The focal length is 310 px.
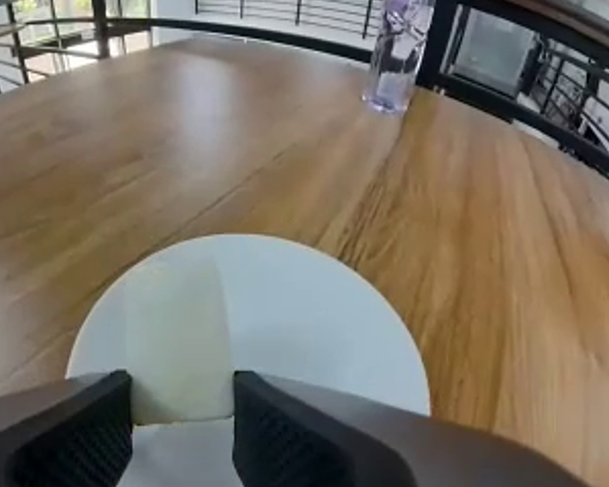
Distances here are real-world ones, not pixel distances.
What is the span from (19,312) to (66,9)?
22.509ft

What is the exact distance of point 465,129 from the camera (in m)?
0.427

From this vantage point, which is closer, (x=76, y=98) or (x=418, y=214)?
(x=418, y=214)

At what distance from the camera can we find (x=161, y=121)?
0.910 ft

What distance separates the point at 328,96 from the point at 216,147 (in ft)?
0.712

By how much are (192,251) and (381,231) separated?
5.18 inches

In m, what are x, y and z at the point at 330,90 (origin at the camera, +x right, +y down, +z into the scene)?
(0.047, -0.214, 0.427)

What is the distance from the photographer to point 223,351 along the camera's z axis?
0.099 m

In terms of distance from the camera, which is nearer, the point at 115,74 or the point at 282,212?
the point at 282,212

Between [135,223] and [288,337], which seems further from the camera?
[135,223]

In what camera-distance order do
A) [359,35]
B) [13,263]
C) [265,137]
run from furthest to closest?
[359,35] > [265,137] > [13,263]

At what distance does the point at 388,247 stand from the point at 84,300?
185 mm

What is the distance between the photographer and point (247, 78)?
0.415 meters

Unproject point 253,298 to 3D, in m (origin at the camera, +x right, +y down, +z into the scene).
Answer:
(-0.023, 0.026, 0.147)

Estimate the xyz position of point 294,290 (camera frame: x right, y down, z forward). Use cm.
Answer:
(-0.4, 2.3, 15.3)

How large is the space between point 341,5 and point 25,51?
5249mm

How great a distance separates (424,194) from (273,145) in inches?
5.39

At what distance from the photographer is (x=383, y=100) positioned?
394mm

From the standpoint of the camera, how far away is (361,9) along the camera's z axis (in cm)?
484.1

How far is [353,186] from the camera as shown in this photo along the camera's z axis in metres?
0.256

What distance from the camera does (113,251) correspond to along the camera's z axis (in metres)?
0.152

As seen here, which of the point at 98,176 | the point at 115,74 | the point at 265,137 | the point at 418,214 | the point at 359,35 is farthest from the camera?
the point at 359,35

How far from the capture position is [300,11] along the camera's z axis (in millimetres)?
5081
